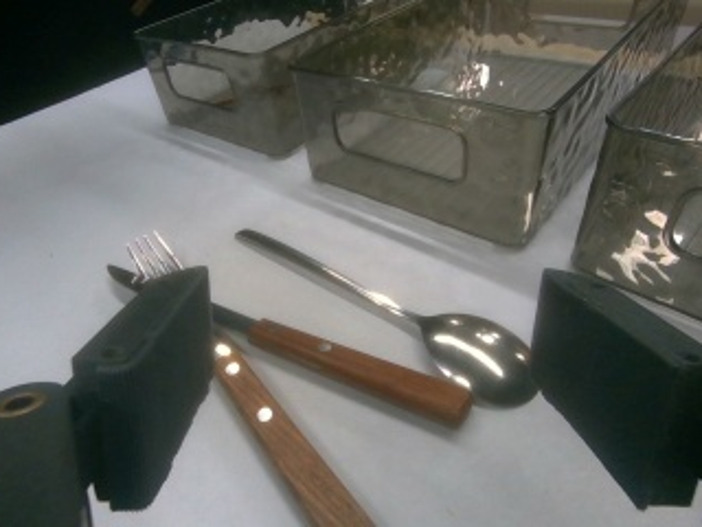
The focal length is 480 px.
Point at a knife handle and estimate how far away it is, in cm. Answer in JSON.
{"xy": [424, 394], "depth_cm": 17.9}
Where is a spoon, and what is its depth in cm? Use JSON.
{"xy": [479, 354], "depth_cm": 20.4}
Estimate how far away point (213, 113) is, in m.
0.369
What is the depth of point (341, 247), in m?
0.269
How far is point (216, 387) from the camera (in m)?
0.208
